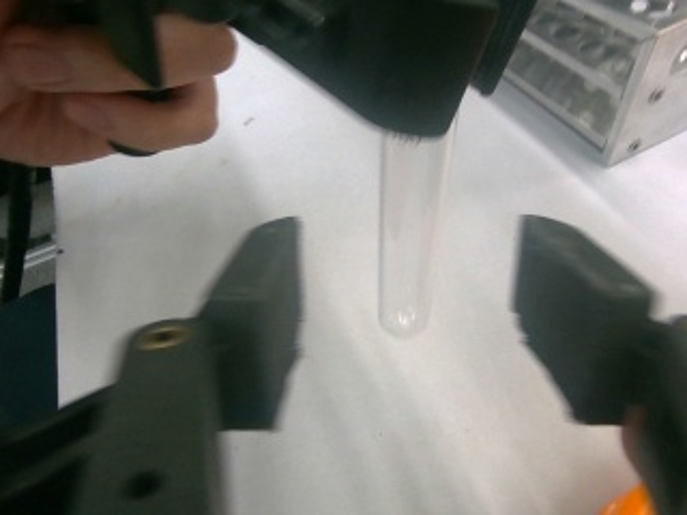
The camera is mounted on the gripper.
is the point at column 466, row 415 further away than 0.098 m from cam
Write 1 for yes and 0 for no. 1
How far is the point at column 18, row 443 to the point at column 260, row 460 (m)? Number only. 0.126
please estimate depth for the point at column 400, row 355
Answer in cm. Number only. 19.6
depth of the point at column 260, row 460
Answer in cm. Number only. 17.9
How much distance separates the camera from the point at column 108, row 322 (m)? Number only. 0.232
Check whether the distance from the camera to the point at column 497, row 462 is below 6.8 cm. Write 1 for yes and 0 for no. 0
